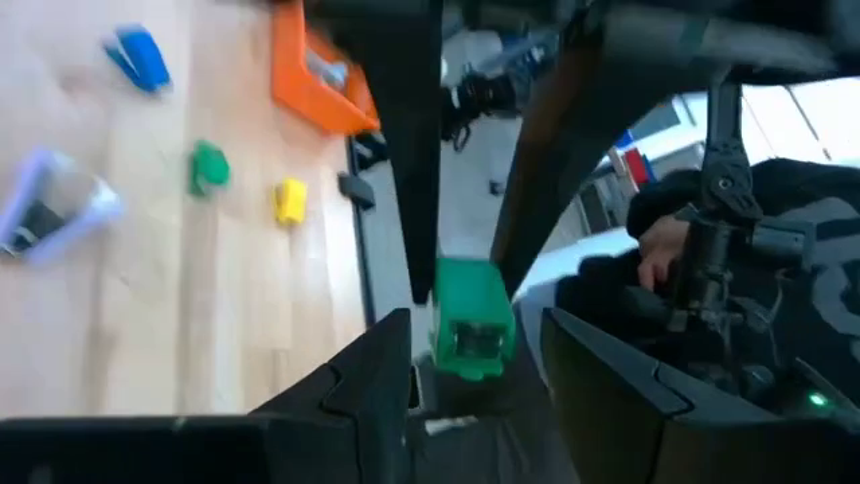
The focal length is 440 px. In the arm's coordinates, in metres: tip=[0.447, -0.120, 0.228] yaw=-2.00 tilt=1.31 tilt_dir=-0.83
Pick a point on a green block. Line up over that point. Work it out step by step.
Green block: pixel (473, 336)
Going straight down, the gripper lands at: (473, 322)
Error right in the image ≈ -0.007 m
Error up in the image ≈ -0.009 m
Image right, in the arm's axes = (cos(yaw), sin(yaw)) = (cos(-2.00), sin(-2.00)) = (-0.416, -0.909)
Image up, in the arm's axes = (-sin(yaw), cos(yaw)) = (0.909, -0.416)
Move = error right × image right + error up × image up = -0.007 × (-0.416, -0.909) + (-0.009) × (0.909, -0.416) = (-0.005, 0.010) m
Target = tip + move = (0.447, -0.120) + (-0.005, 0.010) = (0.442, -0.110) m
Length of the move = √((-0.005)² + 0.010²) = 0.011 m
Already lined up (within 0.02 m)? 0.011 < 0.02, so yes
